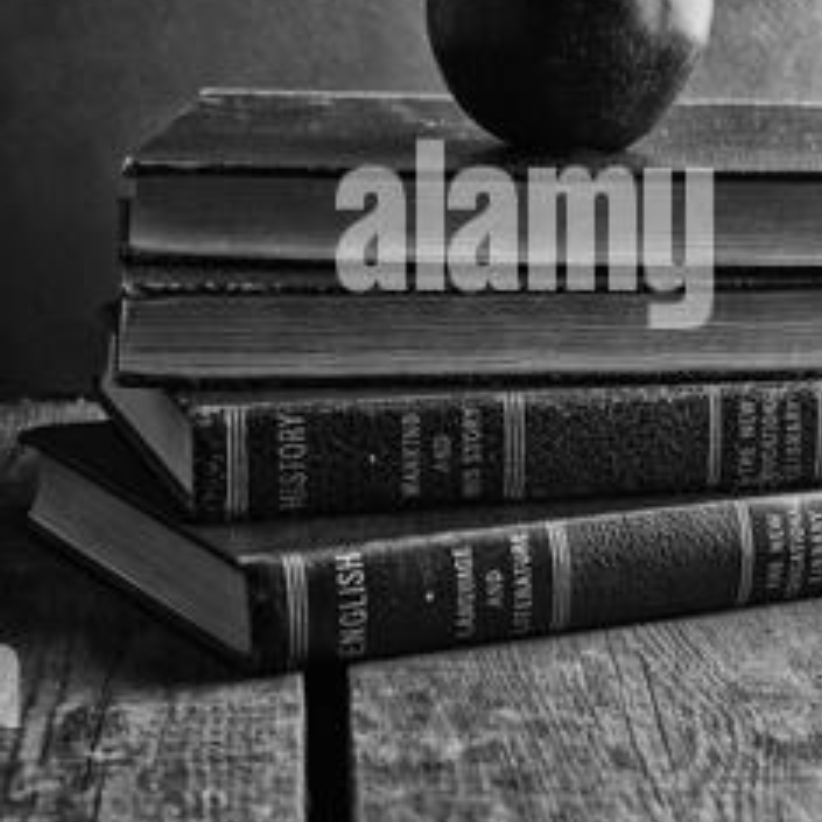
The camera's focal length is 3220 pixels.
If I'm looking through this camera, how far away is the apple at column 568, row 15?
Looks like 0.844 meters.
